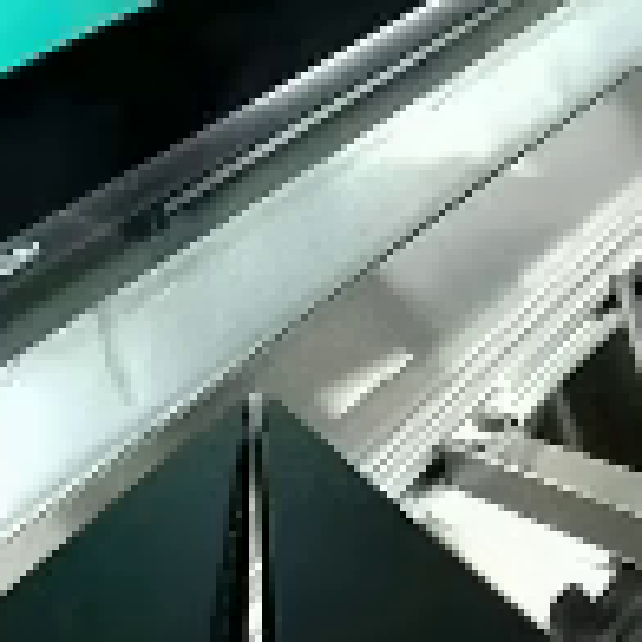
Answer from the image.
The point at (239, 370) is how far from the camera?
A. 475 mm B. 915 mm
A. 475 mm
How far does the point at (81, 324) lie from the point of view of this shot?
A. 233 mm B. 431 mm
B. 431 mm
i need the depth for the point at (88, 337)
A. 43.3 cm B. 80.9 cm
A. 43.3 cm
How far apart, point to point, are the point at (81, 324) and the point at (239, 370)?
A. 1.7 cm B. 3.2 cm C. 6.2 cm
C. 6.2 cm
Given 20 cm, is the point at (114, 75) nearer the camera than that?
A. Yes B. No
B. No
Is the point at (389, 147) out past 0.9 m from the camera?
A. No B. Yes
A. No
